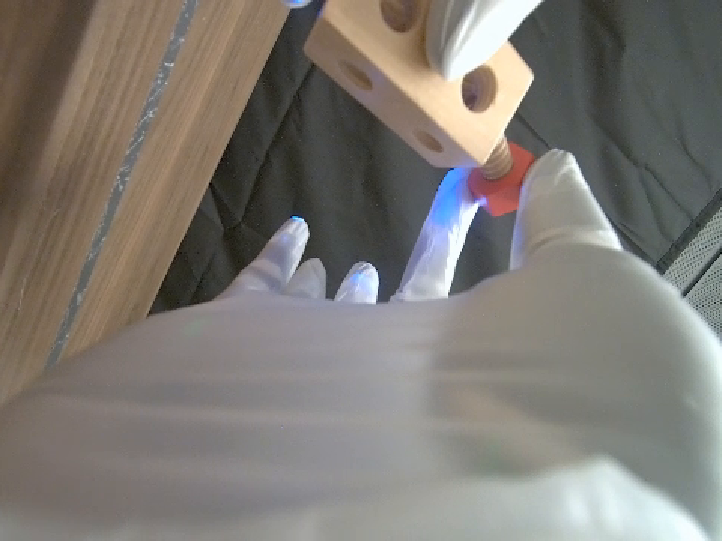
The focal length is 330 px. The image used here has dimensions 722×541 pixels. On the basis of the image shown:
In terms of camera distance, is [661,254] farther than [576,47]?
Yes

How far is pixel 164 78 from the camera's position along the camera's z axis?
241 millimetres

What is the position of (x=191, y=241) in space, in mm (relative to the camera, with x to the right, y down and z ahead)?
(-267, -42, 530)

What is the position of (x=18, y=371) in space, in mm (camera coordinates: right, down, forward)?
(-256, 71, 249)

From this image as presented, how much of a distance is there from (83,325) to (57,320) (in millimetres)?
60

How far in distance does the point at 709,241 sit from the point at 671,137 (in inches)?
34.34

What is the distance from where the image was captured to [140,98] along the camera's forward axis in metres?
0.224

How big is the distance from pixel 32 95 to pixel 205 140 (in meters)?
0.253

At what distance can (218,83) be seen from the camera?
13.47 inches

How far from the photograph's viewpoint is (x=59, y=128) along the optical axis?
0.559 ft

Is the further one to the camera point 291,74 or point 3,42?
point 291,74

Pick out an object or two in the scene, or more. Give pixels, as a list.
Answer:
- screw [495, 172]
- block [420, 78]

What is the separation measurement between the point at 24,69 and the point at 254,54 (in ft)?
1.010

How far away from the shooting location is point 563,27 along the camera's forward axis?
526 mm

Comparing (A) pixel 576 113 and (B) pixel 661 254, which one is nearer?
(A) pixel 576 113

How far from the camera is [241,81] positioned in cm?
40.7

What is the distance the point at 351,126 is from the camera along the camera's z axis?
0.507 meters

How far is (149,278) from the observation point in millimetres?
456
